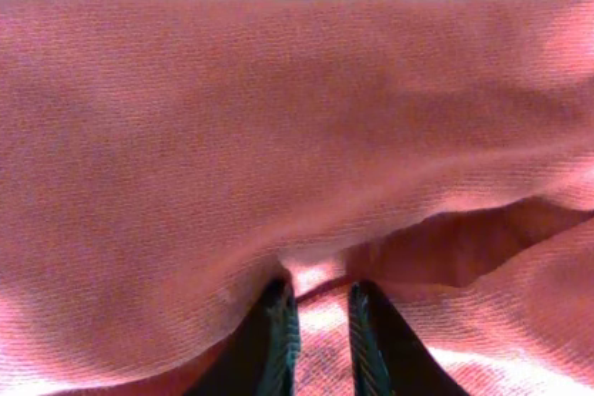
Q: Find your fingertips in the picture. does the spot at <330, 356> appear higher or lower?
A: Lower.
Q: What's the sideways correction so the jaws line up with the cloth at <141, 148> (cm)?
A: 3.4 cm to the left.
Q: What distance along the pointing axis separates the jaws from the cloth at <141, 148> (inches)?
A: 0.3 in.
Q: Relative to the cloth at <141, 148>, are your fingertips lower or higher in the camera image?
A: Lower.
